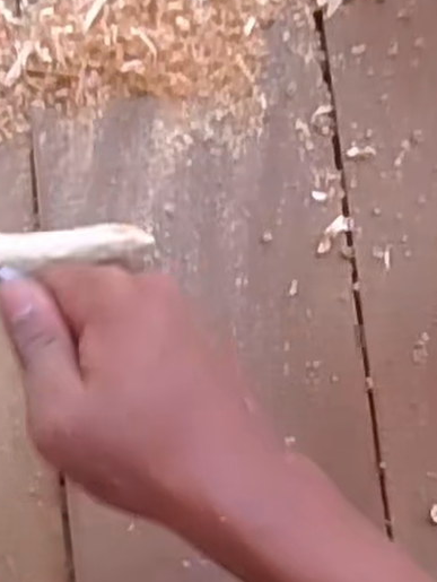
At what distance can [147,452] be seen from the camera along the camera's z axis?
0.995 ft

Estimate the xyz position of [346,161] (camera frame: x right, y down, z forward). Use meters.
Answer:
(0.081, -0.081, 0.592)

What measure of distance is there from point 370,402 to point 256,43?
248mm

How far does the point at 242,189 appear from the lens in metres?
0.583

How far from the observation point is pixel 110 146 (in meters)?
0.586

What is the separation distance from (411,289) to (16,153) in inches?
10.75

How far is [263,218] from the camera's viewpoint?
0.578 meters

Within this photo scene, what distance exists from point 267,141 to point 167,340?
29.8 cm

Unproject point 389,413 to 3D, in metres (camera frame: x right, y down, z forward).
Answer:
(0.107, 0.078, 0.550)

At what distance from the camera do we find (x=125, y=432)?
0.304 meters

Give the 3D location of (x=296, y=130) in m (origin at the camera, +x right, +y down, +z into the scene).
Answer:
(0.049, -0.101, 0.597)

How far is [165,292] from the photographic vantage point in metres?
0.329

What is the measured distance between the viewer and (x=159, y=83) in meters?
0.595

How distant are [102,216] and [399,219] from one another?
190 millimetres

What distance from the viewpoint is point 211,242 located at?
0.571 m

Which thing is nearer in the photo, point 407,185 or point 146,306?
point 146,306

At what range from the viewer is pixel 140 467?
30.1 centimetres

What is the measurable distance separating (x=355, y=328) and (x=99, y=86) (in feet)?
0.752

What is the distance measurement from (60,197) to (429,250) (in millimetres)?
240

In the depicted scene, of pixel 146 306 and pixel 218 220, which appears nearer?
pixel 146 306
